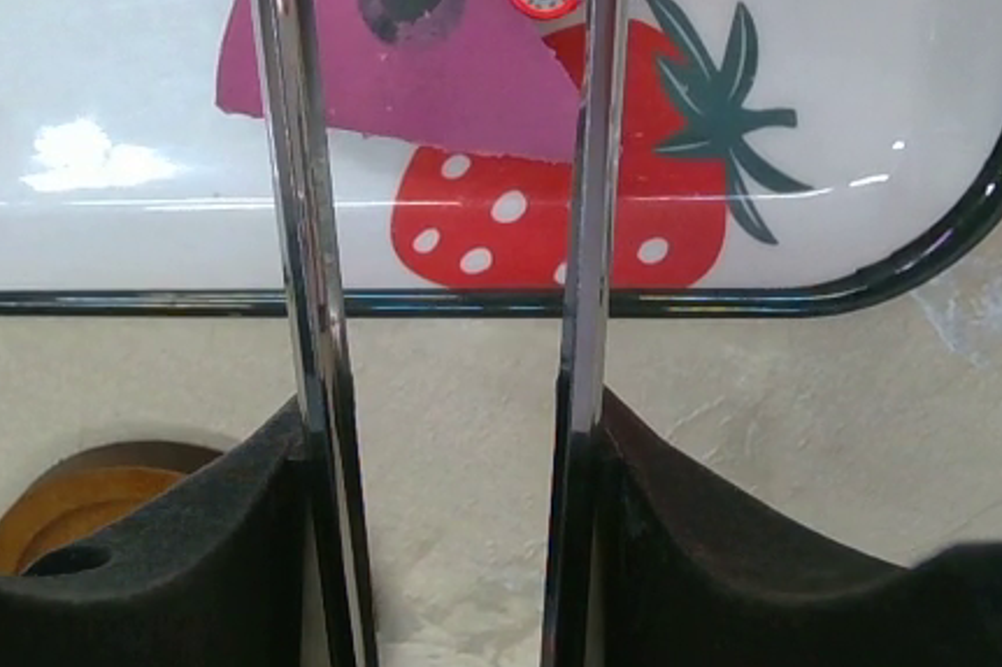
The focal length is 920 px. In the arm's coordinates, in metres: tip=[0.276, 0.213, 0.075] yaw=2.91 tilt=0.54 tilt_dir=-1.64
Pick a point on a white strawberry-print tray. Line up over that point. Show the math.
White strawberry-print tray: at (842, 115)
Going straight down, the gripper lands at: (478, 288)
Error right in the image: about 0.074 m
Error up in the image: about 0.035 m
Image right, in the arm's axes = (cos(yaw), sin(yaw)) = (cos(2.91), sin(2.91)) = (-0.973, 0.230)
Image up, in the arm's axes = (-sin(yaw), cos(yaw)) = (-0.230, -0.973)
Move = error right * image right + error up * image up = 0.074 * (-0.973, 0.230) + 0.035 * (-0.230, -0.973) = (-0.080, -0.017) m
New position = tip + move = (0.276, 0.213) + (-0.080, -0.017) = (0.196, 0.196) m
Distance to move = sqrt((-0.080)^2 + (-0.017)^2) = 0.082 m
Lined up before the move (within 0.02 m)? 0.082 >= 0.02, so no
